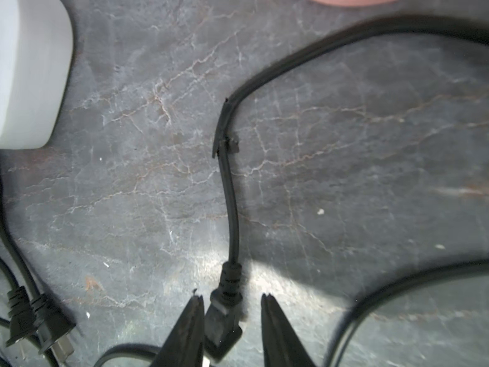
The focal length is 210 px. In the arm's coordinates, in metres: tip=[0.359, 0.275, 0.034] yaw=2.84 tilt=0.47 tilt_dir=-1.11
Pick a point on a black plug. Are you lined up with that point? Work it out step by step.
Black plug: at (222, 318)
Spot straight below the gripper: (242, 288)
Gap right in the picture ≈ -0.008 m
Gap up in the picture ≈ -0.011 m
Picture right, in the arm's axes = (cos(yaw), sin(yaw)) = (cos(2.84), sin(2.84)) = (-0.955, 0.297)
Picture up, in the arm's axes = (-sin(yaw), cos(yaw)) = (-0.297, -0.955)
Move = gap right · picture right + gap up · picture up = -0.008 · (-0.955, 0.297) + (-0.011) · (-0.297, -0.955) = (0.011, 0.008) m
Goal = tip + move = (0.359, 0.275) + (0.011, 0.008) = (0.370, 0.283) m
Distance to move = √(0.011² + 0.008²) = 0.014 m
Lined up (within 0.02 m)? 0.014 < 0.02, so yes
